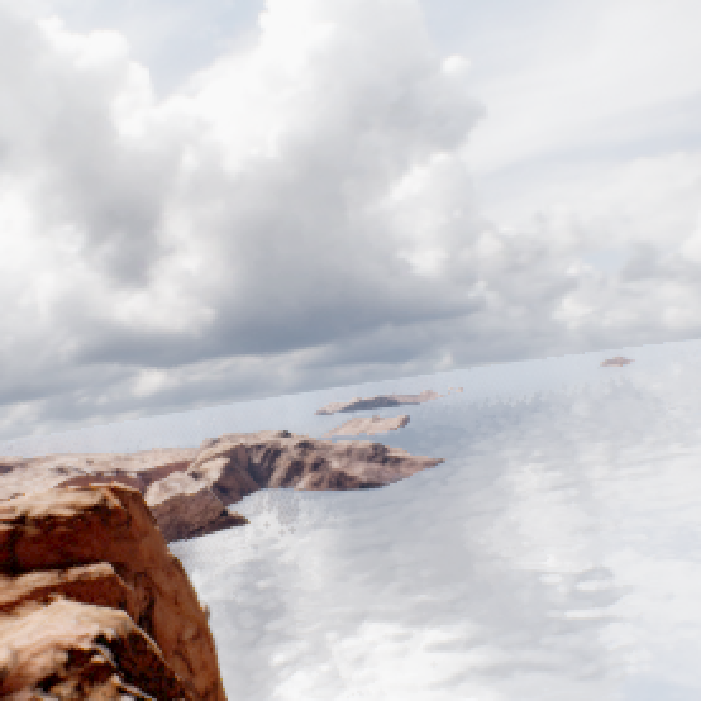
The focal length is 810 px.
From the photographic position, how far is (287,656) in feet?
239

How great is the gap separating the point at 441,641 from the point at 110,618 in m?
40.8

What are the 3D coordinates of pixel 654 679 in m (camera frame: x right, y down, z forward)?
(21.38, 23.93, 60.23)

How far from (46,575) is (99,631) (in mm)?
14377

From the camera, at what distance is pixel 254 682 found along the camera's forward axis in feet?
223

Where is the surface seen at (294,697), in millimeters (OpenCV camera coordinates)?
(-4806, 27903, 63994)

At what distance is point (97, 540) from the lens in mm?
53457

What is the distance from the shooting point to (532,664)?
65252mm

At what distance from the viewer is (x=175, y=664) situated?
55.1 meters

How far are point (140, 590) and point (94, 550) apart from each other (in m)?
4.21

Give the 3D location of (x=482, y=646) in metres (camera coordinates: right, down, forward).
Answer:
(10.73, 25.52, 69.96)

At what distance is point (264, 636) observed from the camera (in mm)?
78667

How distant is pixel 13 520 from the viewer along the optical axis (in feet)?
170

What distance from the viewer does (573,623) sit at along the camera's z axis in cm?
7265

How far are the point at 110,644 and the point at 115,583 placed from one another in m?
14.9

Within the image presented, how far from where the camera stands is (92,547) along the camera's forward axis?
5299 cm
